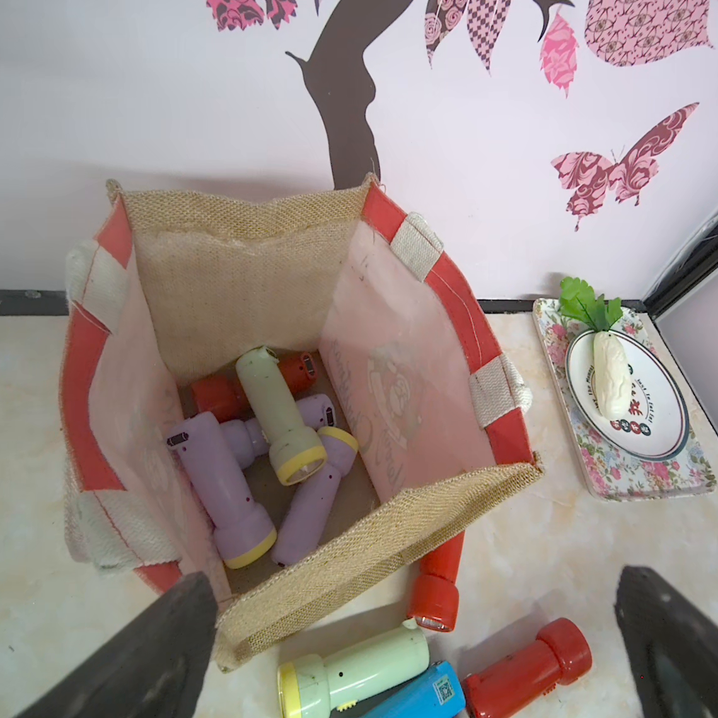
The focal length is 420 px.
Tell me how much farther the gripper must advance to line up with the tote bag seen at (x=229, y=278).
244 mm

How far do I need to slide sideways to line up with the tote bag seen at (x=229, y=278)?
Left 136 mm

